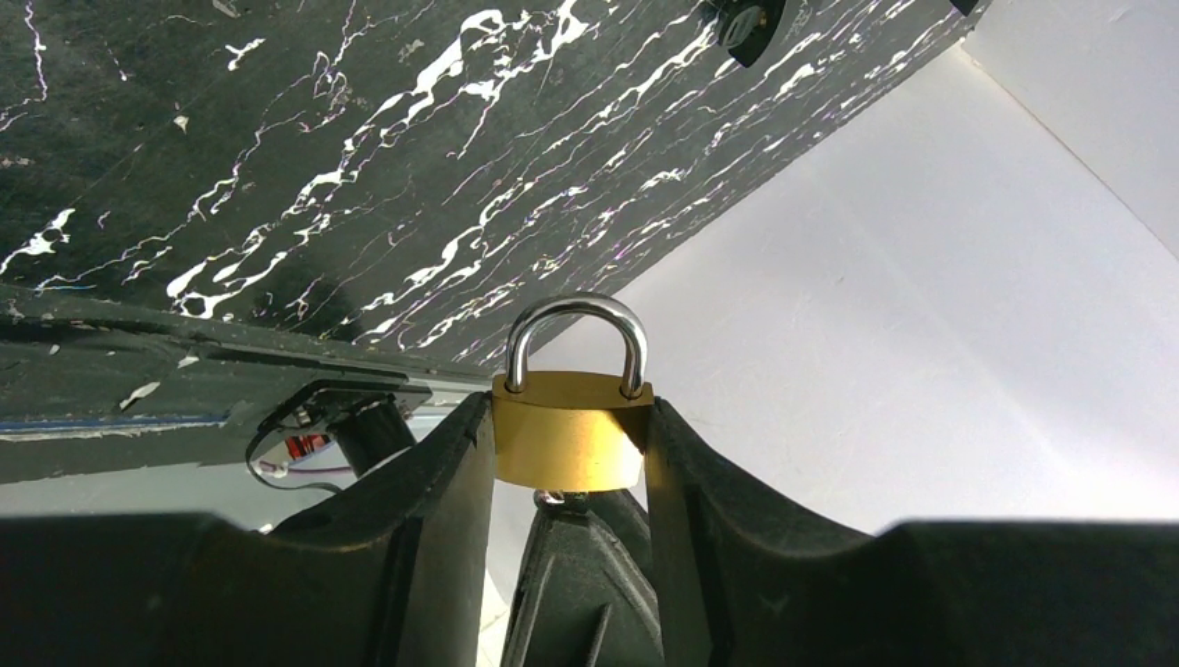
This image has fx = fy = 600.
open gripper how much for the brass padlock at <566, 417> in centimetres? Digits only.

3.9

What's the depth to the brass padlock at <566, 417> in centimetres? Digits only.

13.7

